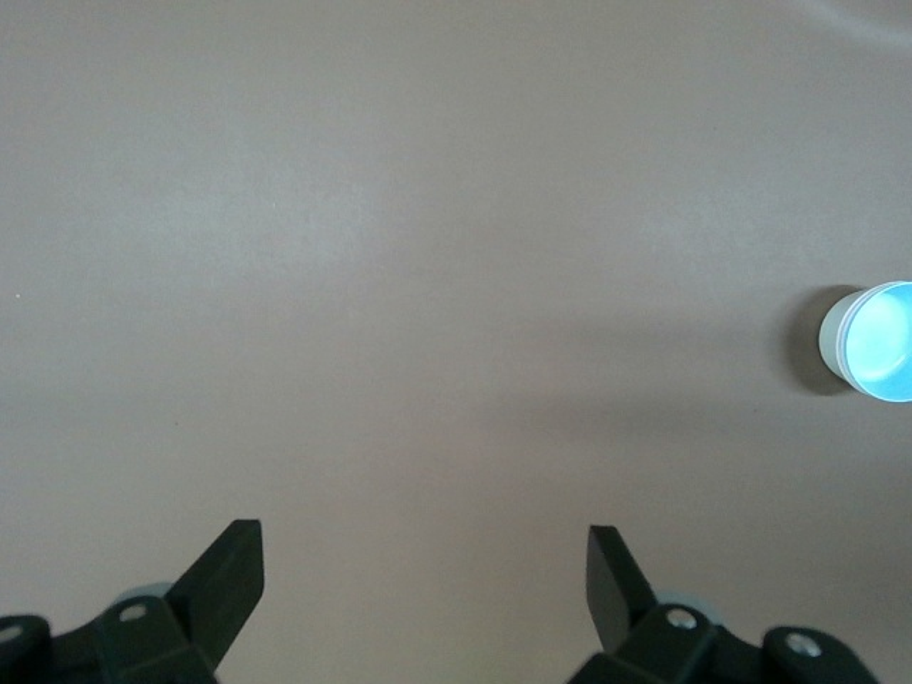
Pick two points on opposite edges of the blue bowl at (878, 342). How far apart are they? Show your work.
Physical size: about 10.2 cm
Edges: (864, 291), (864, 394)
Apparent size = 394 - 291 = 103 px
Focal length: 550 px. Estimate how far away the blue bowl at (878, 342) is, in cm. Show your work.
Distance = focal length * physical size / apparent size = 550 * 10.2 / 103 = 54.5 cm
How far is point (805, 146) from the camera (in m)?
0.56
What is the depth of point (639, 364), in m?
0.59
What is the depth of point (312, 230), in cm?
56.6
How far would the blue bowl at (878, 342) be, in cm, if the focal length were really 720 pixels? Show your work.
Distance = focal length * physical size / apparent size = 720 * 10.2 / 103 = 71.3 cm
